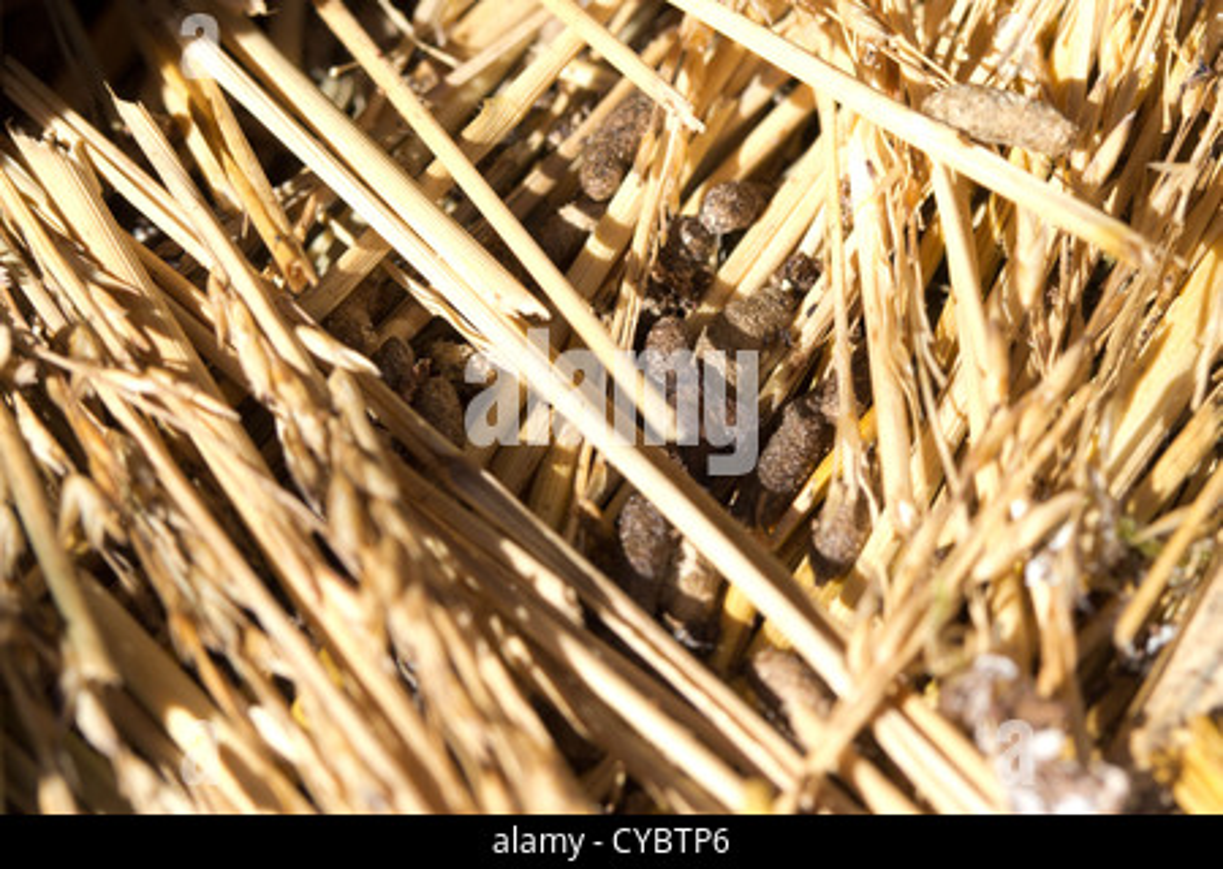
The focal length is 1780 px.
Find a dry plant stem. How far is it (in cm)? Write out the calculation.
Position in the image: (591, 422)
Edges: (199, 52), (841, 672)
Span in the image = sqrt((841 - 199)**2 + (672 - 52)**2) = 893 px
Real span ~ 7.3 cm
Depth = focal length * real span / span in the image = 1780 * 7.3 / 893 = 14.6 cm
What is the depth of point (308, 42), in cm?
18.6
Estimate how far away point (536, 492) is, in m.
0.158
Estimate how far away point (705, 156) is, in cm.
17.9
